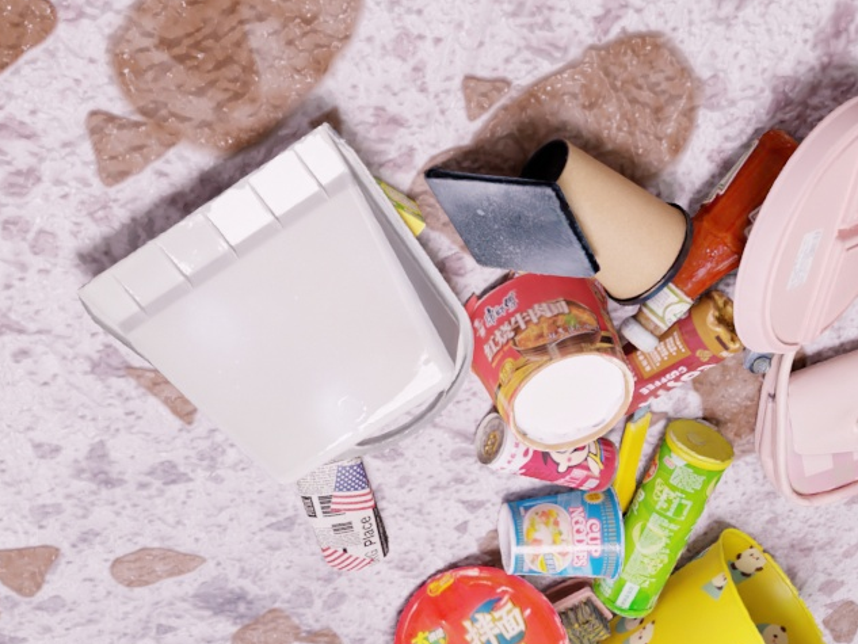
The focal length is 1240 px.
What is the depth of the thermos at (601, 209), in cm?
97.2
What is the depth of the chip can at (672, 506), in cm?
126.1
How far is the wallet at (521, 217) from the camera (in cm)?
93.5
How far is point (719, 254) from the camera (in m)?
0.987
